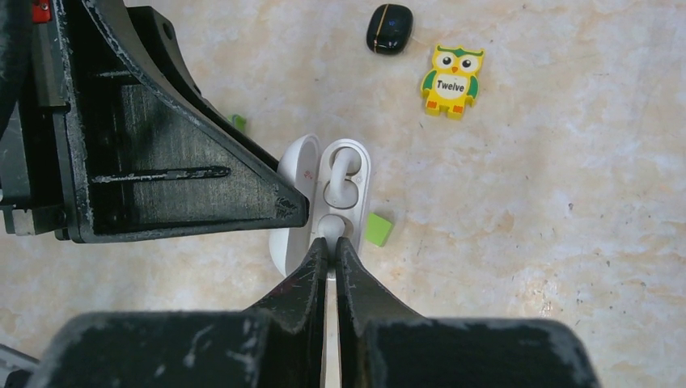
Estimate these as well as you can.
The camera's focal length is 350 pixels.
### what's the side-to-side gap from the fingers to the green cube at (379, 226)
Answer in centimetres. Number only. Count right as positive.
3.9

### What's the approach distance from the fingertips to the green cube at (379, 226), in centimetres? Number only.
11.0

